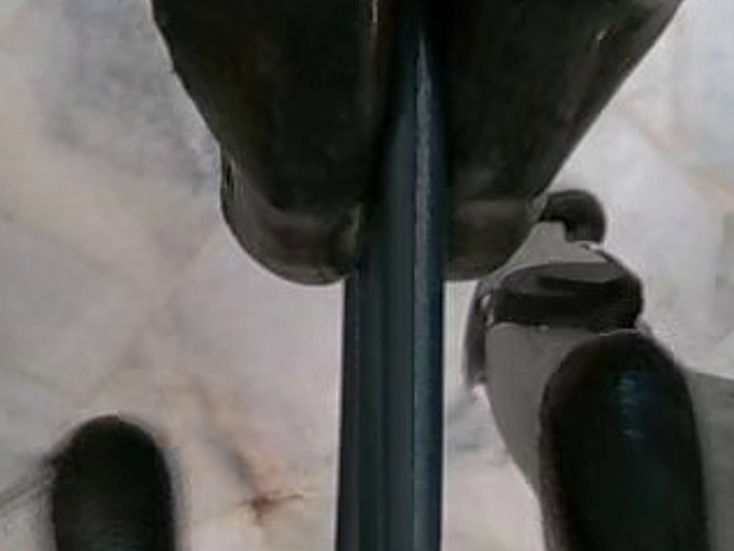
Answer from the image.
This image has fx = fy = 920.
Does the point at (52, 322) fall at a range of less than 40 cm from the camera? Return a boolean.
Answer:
false
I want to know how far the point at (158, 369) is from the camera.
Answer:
86.3 cm
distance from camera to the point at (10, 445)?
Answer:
88.5 cm
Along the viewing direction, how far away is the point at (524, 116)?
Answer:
6.7 cm
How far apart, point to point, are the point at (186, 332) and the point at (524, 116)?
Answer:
80.6 cm
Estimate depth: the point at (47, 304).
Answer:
83.2 cm
